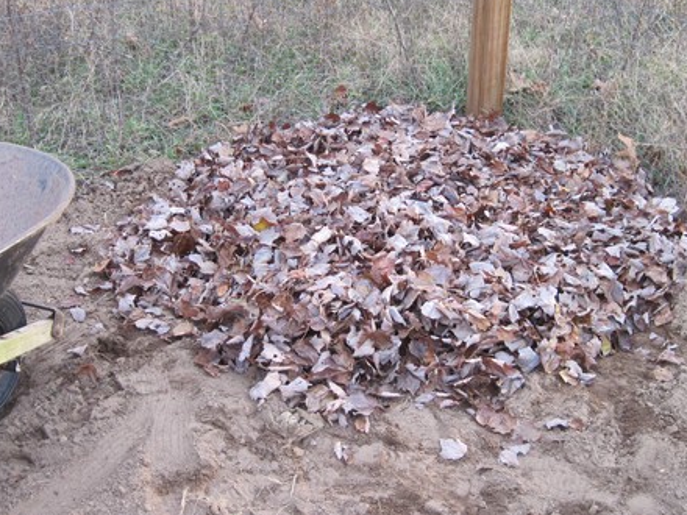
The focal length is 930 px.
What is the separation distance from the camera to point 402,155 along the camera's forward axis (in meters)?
4.87

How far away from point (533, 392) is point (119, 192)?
2.66m

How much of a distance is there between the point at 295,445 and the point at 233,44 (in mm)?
3784

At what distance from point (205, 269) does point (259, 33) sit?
9.20ft

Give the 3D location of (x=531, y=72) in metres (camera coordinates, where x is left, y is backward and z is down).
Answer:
(-1.21, -5.90, -1.19)

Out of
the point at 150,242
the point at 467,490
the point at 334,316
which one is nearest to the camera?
the point at 467,490

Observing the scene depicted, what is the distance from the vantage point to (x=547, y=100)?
5598mm

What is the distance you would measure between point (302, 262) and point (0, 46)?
297 cm

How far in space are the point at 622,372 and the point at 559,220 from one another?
929mm

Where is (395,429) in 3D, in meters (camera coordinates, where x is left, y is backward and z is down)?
(-0.19, -3.38, 0.62)

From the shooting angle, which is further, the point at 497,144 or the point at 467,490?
the point at 497,144

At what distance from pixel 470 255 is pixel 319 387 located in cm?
102

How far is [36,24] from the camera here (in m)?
5.94

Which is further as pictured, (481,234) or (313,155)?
(313,155)

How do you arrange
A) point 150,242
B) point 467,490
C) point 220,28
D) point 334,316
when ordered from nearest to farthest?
point 467,490, point 334,316, point 150,242, point 220,28

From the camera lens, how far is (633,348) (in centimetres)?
390

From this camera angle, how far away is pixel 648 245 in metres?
4.30

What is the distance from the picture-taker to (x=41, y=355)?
378 cm

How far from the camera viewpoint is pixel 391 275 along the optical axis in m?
3.81

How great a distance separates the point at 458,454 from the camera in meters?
3.26

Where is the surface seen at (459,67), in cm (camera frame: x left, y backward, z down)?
(-76, -602, -124)

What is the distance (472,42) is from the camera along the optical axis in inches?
218

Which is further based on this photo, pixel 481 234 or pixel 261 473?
pixel 481 234
